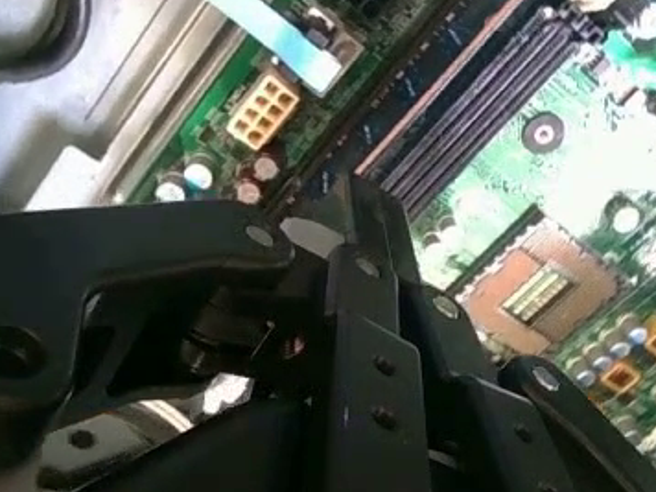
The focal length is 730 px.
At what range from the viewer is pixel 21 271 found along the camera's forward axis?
0.258 feet

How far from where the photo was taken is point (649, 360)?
243mm

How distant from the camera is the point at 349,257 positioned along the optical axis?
0.119 metres

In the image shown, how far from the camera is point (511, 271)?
0.223m

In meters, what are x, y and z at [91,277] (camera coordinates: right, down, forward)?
(-0.027, 0.004, 0.083)

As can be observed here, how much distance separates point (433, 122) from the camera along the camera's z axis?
192mm

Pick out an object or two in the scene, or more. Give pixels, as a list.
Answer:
- ram (456, 72)

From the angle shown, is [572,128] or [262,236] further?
[572,128]

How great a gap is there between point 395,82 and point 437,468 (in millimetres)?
111

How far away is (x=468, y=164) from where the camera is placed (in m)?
0.206

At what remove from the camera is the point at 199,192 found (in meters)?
0.200

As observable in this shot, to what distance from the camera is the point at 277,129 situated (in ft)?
0.613

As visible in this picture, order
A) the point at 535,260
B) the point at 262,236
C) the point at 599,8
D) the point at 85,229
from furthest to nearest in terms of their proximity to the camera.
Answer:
the point at 535,260
the point at 599,8
the point at 262,236
the point at 85,229

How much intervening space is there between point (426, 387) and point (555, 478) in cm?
2.5

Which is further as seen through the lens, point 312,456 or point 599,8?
point 599,8

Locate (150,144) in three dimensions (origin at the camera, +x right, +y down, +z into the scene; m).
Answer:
(-0.050, -0.029, 0.207)

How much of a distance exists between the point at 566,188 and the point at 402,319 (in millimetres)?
112

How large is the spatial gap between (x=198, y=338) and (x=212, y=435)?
30 millimetres
